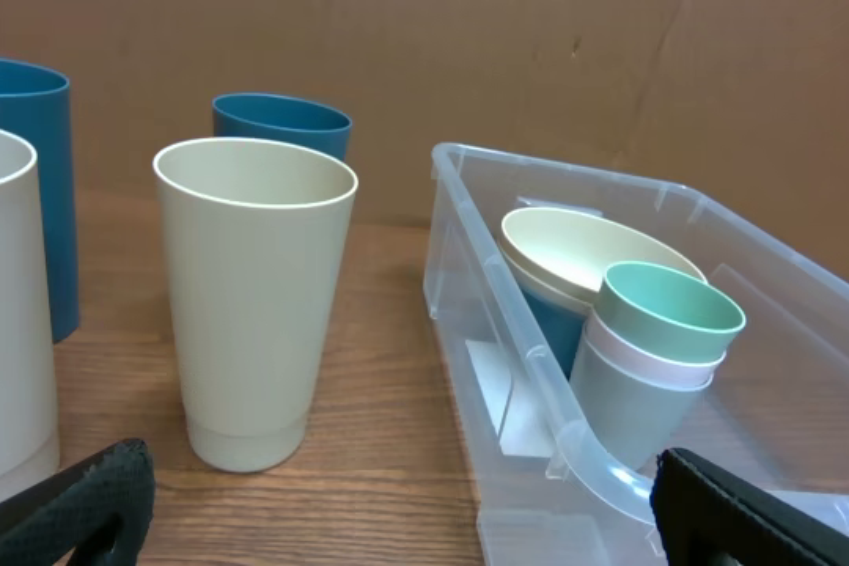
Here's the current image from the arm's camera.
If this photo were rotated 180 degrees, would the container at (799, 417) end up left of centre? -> yes
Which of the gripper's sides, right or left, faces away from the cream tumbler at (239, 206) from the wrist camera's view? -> right
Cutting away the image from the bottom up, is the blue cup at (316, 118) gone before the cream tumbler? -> no
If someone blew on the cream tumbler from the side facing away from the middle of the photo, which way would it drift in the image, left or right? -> right
